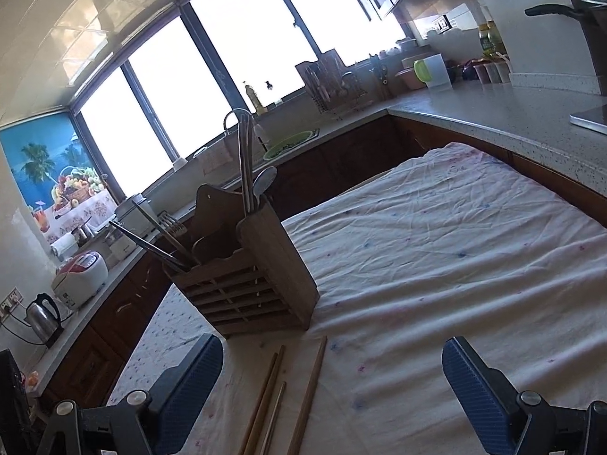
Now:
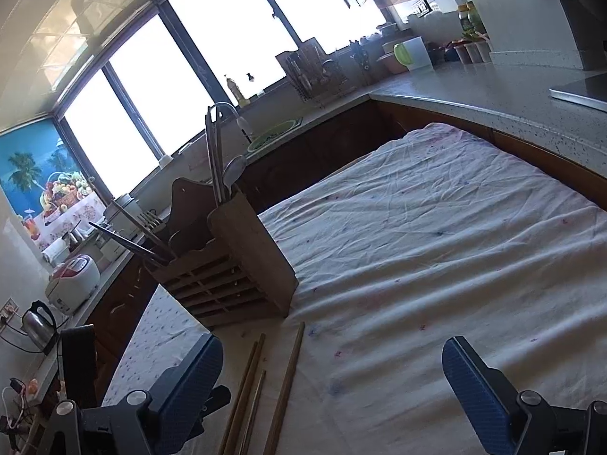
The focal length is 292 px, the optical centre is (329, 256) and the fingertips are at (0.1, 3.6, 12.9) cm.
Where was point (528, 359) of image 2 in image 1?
[545, 379]
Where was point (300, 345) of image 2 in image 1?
[322, 358]
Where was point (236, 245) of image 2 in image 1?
[262, 256]
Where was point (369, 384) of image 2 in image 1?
[392, 400]
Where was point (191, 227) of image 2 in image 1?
[215, 234]
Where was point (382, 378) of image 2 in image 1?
[404, 394]
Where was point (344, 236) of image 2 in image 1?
[366, 252]
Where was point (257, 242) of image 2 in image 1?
[283, 254]
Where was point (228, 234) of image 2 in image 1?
[255, 245]
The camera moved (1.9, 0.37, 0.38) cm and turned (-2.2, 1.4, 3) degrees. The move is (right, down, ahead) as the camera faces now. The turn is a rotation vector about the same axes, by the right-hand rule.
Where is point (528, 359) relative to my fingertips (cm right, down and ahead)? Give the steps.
In image 1: (545, 379)
Lens distortion: too large to triangulate
Depth ≈ 14.5 cm
Right of the camera ≈ 12.7 cm
Down from the camera ≈ 6.6 cm
Offset = (right, down, depth) - fingertips = (12.7, 6.6, 14.5) - (0.1, 3.6, 12.9) = (12.6, 3.0, 1.6) cm
Is that point where the fingertips would close? no
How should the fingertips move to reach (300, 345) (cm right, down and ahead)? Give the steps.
In image 1: (322, 358)
Lens distortion: too large to triangulate
Depth ≈ 26.8 cm
Right of the camera ≈ -2.8 cm
Down from the camera ≈ 8.5 cm
Offset = (right, down, depth) - fingertips = (-2.8, 8.5, 26.8) - (0.1, 3.6, 12.9) = (-2.9, 4.9, 13.9) cm
Is that point where the fingertips would close? no
